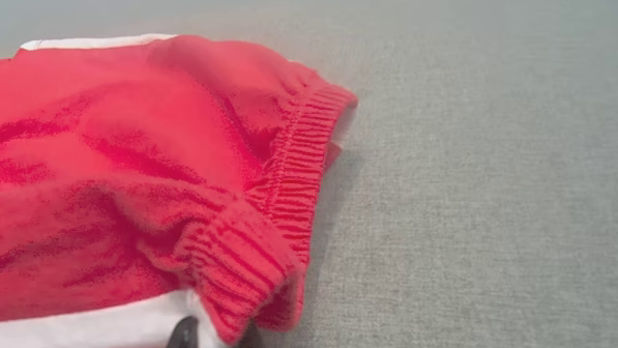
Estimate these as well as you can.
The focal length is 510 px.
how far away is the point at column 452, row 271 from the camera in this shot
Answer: Roughly 17.5 cm from the viewpoint.
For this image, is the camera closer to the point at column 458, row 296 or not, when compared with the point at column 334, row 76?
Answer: yes
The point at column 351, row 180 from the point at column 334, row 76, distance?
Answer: I get 9.1 cm.
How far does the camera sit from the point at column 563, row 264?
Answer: 17.5 cm.
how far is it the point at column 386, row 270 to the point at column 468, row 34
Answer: My estimate is 17.9 cm.
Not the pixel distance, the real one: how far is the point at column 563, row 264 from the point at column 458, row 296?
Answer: Just about 3.4 cm.
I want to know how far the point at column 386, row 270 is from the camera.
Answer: Depth: 17.8 cm.
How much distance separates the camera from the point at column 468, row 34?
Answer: The point at column 468, row 34 sits about 31.2 cm away.
